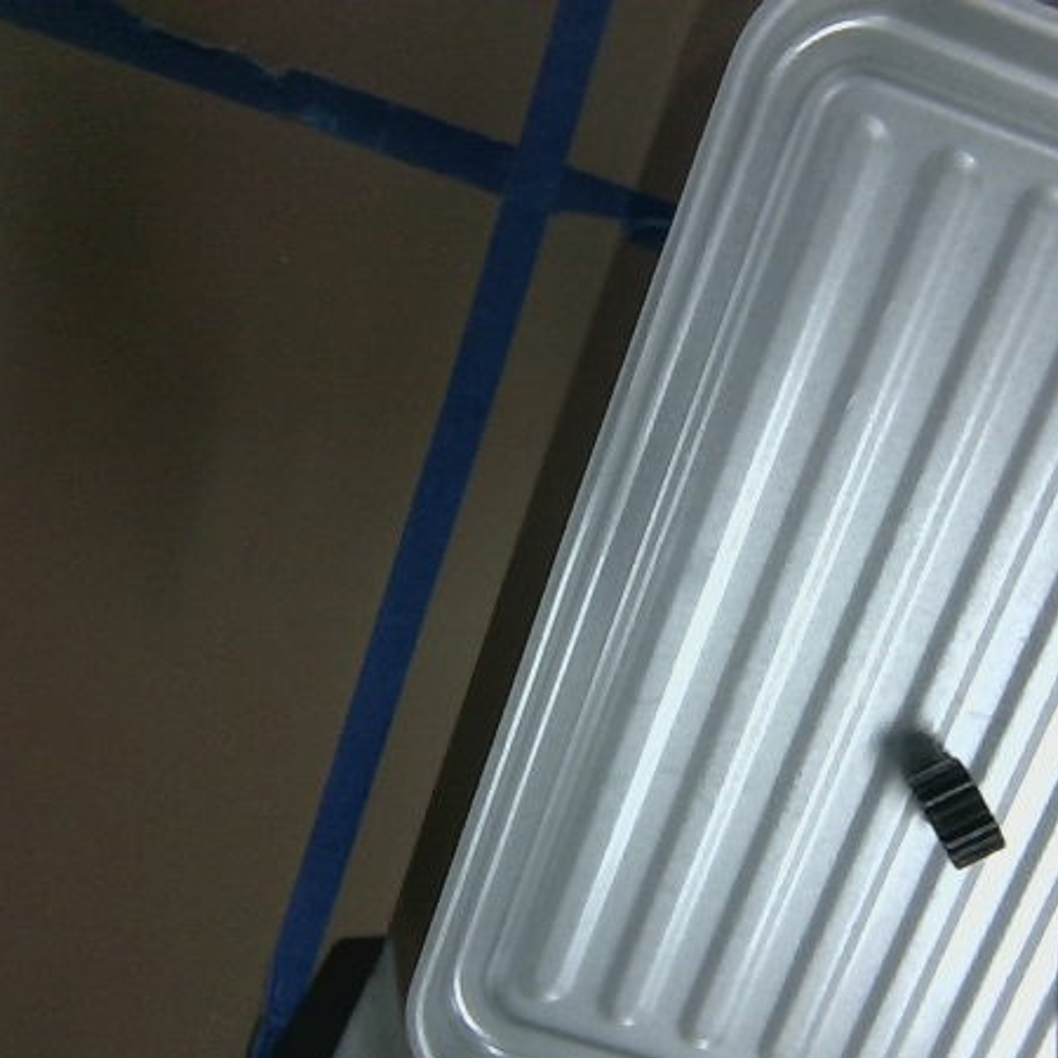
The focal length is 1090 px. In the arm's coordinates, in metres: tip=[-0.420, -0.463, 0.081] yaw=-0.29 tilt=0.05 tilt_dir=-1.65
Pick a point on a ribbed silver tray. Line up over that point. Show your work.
Ribbed silver tray: at (824, 471)
Spot straight below the gripper: (689, 762)
Offset right in the picture ~ 0.030 m
Offset up in the picture ~ 0.064 m
Picture right, in the arm's axes = (cos(yaw), sin(yaw)) = (cos(-0.29), sin(-0.29)) = (0.958, -0.286)
Picture up, in the arm's axes = (-sin(yaw), cos(yaw)) = (0.286, 0.958)
Move = offset right * picture right + offset up * picture up = 0.030 * (0.958, -0.286) + 0.064 * (0.286, 0.958) = (0.047, 0.053) m
Goal = tip + move = (-0.420, -0.463) + (0.047, 0.053) = (-0.373, -0.410) m
Length of the move = sqrt(0.047**2 + 0.053**2) = 0.071 m
Lined up before moving (within 0.02 m)? 0.071 >= 0.02, so no
